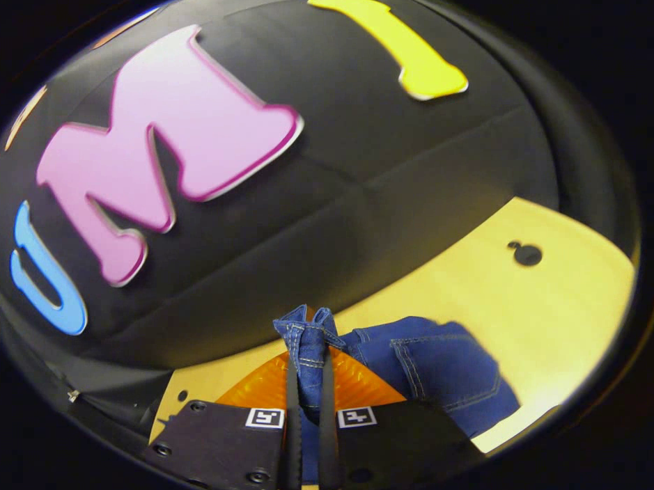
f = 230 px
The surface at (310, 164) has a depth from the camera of 24cm.
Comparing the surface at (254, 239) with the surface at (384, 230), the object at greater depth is the surface at (384, 230).
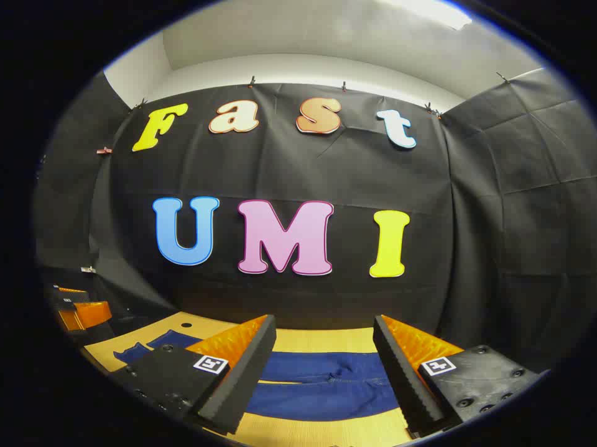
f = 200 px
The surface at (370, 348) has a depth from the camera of 54cm.
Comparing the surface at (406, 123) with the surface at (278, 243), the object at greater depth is the surface at (406, 123).
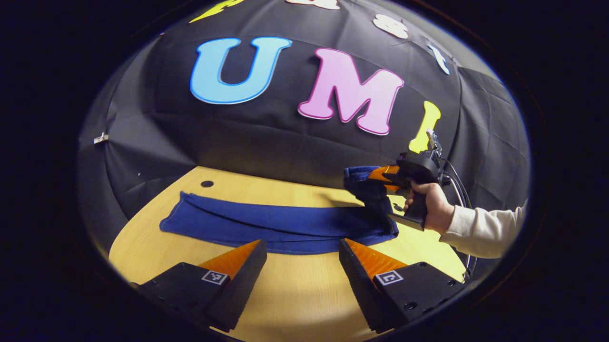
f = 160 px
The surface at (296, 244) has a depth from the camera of 35cm.
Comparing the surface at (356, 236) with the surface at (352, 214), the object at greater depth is the surface at (352, 214).
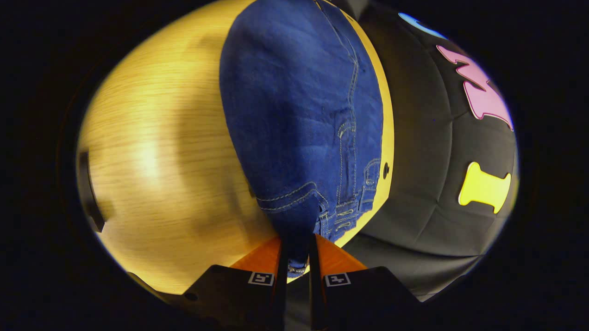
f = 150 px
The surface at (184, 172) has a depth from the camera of 7cm.
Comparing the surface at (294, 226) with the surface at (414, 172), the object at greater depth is the surface at (414, 172).
